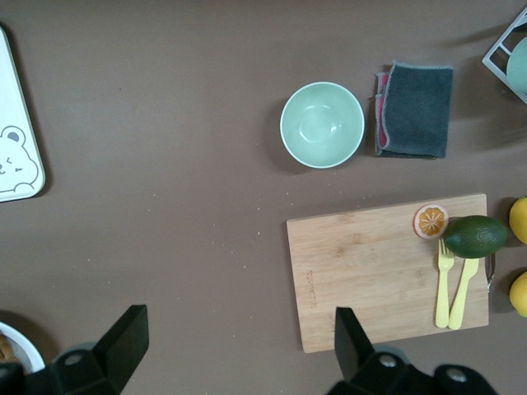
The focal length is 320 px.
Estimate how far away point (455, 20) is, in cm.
47.8
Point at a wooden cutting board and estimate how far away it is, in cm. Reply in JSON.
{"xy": [363, 261], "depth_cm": 52.1}
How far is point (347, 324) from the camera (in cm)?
12.9
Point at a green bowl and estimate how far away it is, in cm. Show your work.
Pixel: (323, 117)
Opposite edges: (292, 155), (352, 94)
Size in pixels = √((352 - 292)² + (155 - 94)²) = 86 px
Actual size ≈ 11.7 cm
Depth = focal length × actual size / size in pixels = 320 × 11.7 / 86 = 43.5 cm
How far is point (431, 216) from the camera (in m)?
0.508
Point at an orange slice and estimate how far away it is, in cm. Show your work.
Pixel: (431, 218)
Opposite edges: (431, 204), (431, 239)
Size in pixels = 239 - 204 = 35 px
Actual size ≈ 5.7 cm
Depth = focal length × actual size / size in pixels = 320 × 5.7 / 35 = 52.1 cm
